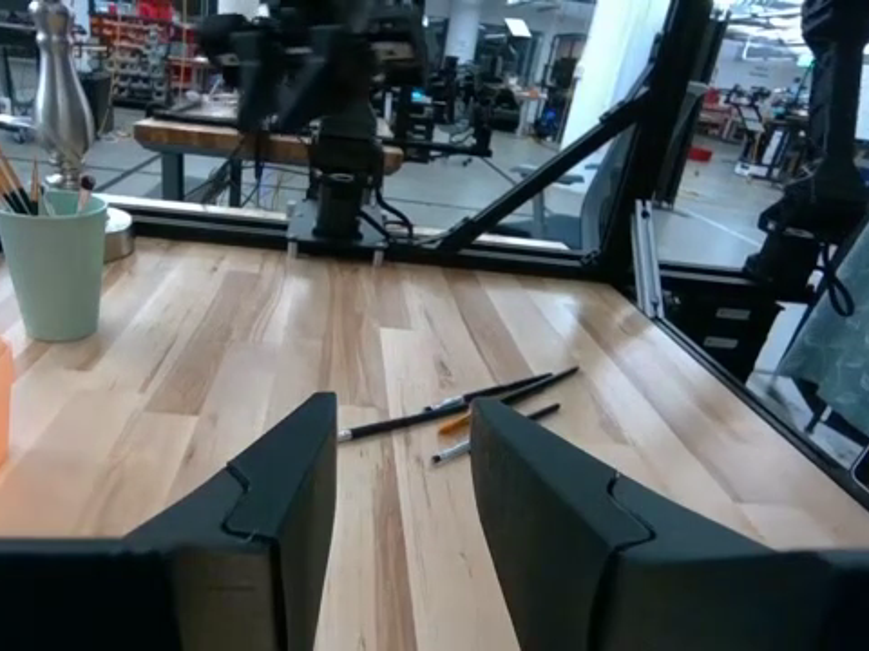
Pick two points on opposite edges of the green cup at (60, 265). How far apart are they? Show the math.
Actual size: about 6.9 cm
Endpoints: (11, 279), (101, 254)
Size in pixels = sqrt((101 - 11)^2 + (279 - 254)^2) = 93 px
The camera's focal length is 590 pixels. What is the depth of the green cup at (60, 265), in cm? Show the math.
Distance = focal length * actual size / size in pixels = 590 * 6.9 / 93 = 43.8 cm
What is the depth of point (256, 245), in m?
0.771
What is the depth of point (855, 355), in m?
2.327
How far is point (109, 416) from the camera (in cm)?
39.7
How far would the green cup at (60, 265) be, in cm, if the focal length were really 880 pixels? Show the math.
Distance = focal length * actual size / size in pixels = 880 * 6.9 / 93 = 65.3 cm
